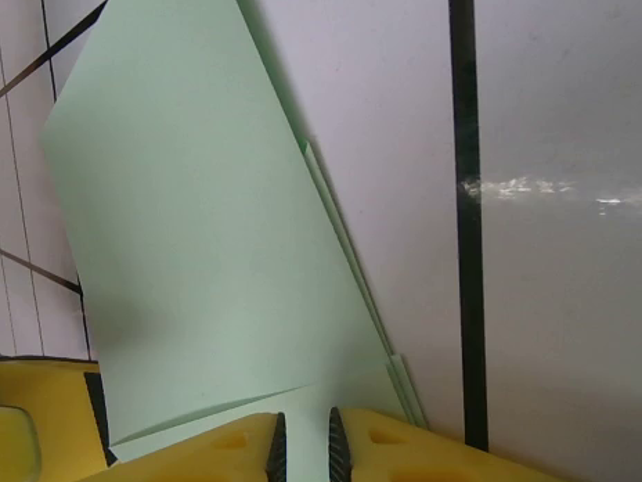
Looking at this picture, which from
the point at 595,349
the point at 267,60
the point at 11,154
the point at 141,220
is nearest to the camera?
the point at 595,349

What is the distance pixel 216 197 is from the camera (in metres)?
0.13

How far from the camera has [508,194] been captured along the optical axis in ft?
0.23

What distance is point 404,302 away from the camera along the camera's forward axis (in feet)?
0.29

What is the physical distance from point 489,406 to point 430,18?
0.180 feet

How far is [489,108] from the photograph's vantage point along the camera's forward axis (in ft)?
0.23

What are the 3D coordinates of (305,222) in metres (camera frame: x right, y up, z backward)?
(-0.003, 0.004, -0.103)

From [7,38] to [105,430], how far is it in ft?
0.71

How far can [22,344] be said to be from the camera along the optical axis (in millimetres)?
370

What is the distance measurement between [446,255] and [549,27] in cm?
3.3

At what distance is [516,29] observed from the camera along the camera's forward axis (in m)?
0.07

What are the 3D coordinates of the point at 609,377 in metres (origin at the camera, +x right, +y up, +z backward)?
(0.034, -0.016, -0.065)

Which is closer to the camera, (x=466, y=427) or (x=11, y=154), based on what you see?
(x=466, y=427)

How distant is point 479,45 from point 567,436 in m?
0.05

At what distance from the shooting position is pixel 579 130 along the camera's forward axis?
63mm

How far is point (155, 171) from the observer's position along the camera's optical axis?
15.3 centimetres

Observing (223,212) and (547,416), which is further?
(223,212)

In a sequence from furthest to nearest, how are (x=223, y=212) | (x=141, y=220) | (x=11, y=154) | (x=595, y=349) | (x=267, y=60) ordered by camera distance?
(x=11, y=154), (x=141, y=220), (x=223, y=212), (x=267, y=60), (x=595, y=349)

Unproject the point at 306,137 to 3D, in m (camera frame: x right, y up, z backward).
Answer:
(-0.003, 0.019, -0.100)

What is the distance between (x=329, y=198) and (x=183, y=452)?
0.157ft

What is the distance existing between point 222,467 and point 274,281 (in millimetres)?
49

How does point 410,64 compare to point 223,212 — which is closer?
point 410,64

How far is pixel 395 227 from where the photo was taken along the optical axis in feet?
0.28
